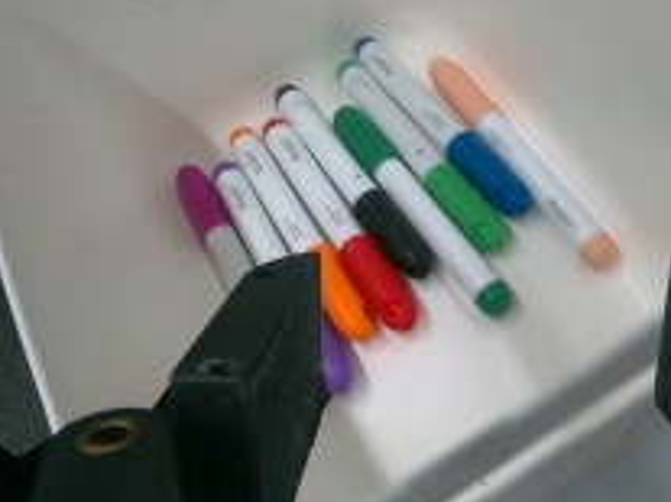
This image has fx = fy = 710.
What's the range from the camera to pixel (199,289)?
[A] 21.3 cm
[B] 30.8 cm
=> B
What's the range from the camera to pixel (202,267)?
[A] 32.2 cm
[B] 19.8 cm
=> A
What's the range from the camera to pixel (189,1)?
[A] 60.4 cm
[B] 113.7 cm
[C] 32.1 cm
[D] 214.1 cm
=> C
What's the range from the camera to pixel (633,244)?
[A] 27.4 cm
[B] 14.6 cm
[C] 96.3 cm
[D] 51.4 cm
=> A
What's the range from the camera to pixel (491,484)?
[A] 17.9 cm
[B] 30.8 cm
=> A
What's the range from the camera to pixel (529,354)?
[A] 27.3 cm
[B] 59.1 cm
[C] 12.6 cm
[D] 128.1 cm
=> A
